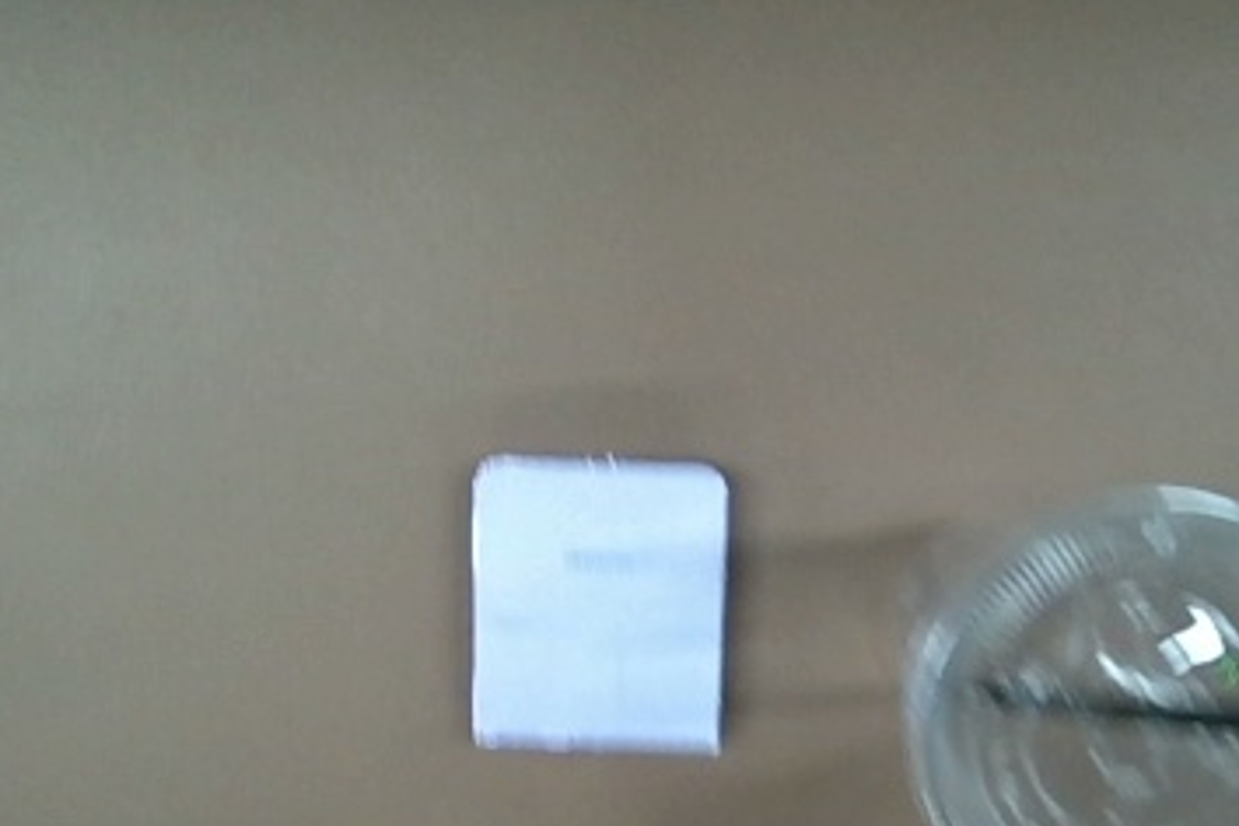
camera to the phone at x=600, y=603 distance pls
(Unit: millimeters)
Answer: Somewhere near 413 mm.
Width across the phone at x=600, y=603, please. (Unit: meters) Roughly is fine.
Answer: I'd say 0.08 m.
